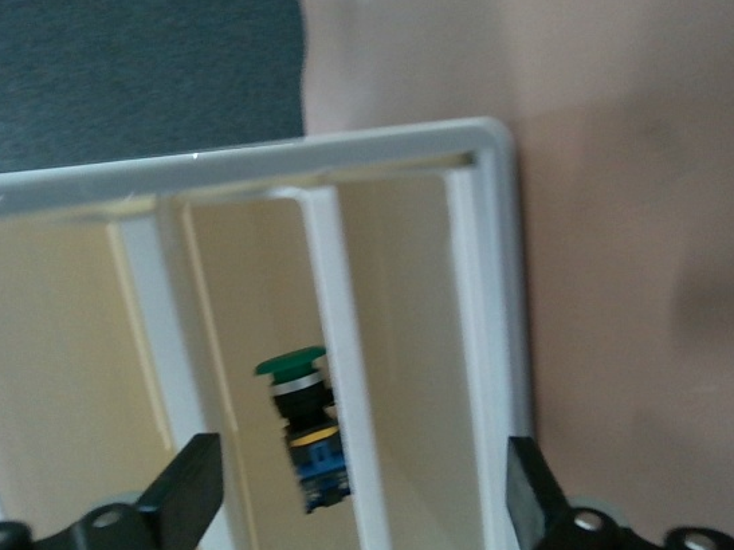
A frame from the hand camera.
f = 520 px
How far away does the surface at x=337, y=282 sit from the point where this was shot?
8.3 inches.

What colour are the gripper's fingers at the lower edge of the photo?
They are black.

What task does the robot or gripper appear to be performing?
It appears to be picking up an item from, or placing one into, a compartment of a container.

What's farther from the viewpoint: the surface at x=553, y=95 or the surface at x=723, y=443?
The surface at x=553, y=95.

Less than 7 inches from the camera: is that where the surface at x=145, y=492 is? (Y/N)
Y.

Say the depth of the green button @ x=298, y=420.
10.7 inches.

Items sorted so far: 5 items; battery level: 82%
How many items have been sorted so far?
5 items

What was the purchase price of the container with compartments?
The price of the container cannot be determined from the photo.

